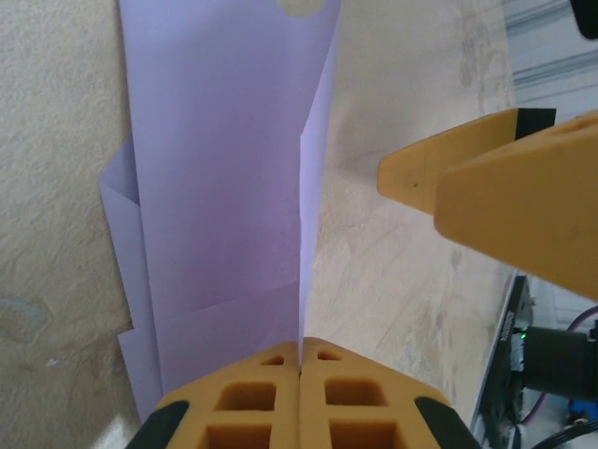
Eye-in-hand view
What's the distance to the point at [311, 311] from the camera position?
Around 14.9 centimetres.
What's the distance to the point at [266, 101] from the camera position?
Around 13.7 centimetres.
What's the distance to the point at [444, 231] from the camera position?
Around 8.3 centimetres.
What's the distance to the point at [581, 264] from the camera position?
Around 6.5 centimetres.
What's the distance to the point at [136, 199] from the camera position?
Around 9.7 centimetres.
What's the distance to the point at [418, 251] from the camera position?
Around 22.9 centimetres.
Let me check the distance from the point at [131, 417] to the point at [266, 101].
Looks like 11.0 centimetres.
